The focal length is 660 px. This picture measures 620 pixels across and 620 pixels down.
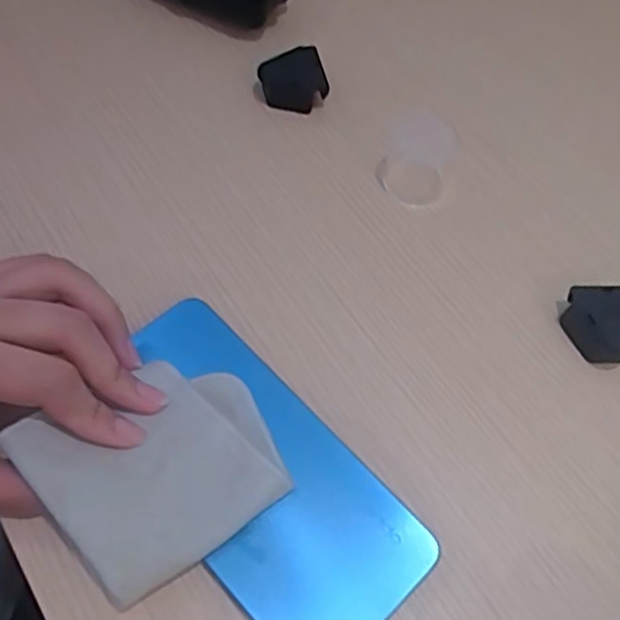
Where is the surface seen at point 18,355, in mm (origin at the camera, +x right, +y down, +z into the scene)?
(-107, 17, 245)

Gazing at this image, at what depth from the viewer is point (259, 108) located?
390mm

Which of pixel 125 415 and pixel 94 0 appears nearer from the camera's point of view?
pixel 125 415

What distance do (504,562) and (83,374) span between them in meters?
0.189

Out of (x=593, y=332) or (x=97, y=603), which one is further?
(x=593, y=332)

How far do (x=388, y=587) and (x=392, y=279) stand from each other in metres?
0.149

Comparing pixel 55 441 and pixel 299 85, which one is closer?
pixel 55 441

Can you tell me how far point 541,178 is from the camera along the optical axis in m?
0.367

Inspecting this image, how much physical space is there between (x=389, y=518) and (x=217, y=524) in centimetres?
7.2

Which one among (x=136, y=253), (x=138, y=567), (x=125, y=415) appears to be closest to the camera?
(x=138, y=567)

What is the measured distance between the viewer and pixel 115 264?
0.329 metres

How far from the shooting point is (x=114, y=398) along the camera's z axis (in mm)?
269

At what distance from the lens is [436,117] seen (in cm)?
38.4

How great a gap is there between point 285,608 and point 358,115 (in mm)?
272

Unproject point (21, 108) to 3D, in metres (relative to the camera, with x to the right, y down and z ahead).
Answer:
(-0.165, -0.115, 0.384)

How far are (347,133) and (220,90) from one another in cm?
8.1

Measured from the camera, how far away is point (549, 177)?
368mm

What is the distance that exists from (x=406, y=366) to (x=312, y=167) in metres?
0.125

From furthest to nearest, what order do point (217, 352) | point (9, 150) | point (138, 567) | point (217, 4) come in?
point (217, 4), point (9, 150), point (217, 352), point (138, 567)

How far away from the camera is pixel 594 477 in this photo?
11.62 inches

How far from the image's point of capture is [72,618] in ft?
0.832

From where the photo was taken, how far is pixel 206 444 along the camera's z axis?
0.884 feet

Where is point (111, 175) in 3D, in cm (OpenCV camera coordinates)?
(-10.7, -7.2, 35.9)
